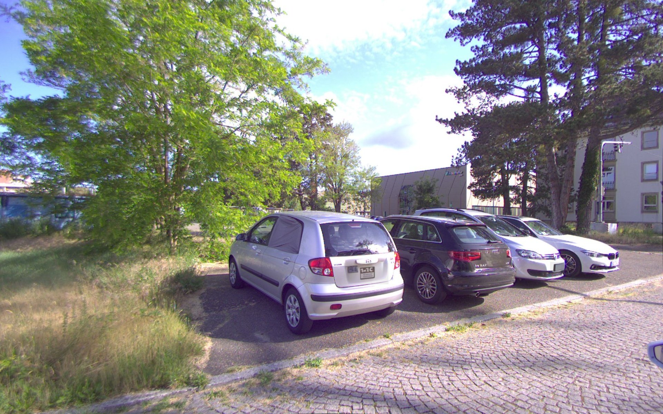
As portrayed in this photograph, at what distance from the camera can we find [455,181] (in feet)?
201

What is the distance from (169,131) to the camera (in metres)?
6.06

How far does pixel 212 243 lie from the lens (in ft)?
30.5

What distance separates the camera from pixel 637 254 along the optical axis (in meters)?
13.0

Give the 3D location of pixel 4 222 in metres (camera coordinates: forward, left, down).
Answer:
(11.99, 11.63, 0.43)

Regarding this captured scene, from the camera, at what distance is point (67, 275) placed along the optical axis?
644 centimetres

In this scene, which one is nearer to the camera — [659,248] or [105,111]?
[105,111]

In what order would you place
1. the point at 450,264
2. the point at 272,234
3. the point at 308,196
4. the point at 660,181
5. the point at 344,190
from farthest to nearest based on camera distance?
the point at 308,196 → the point at 344,190 → the point at 660,181 → the point at 450,264 → the point at 272,234

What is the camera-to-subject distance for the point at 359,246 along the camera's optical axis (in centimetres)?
501

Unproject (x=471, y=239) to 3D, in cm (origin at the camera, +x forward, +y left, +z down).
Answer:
(579, -234, 49)

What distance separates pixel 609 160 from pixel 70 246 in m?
52.9

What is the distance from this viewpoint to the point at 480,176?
50.9 metres

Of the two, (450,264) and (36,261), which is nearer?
(450,264)

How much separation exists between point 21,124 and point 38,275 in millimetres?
3023

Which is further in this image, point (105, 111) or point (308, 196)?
point (308, 196)

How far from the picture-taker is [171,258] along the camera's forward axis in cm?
738

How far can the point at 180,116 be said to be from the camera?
17.7 ft

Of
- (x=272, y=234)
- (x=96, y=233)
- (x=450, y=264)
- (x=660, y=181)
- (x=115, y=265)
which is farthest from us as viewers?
(x=660, y=181)

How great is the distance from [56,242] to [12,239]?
2.89 meters

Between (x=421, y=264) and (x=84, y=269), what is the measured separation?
6597 mm

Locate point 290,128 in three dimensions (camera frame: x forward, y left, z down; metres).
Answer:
(8.72, 1.11, -2.00)

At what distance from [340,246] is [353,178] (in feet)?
153

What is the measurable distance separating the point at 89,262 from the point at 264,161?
509cm
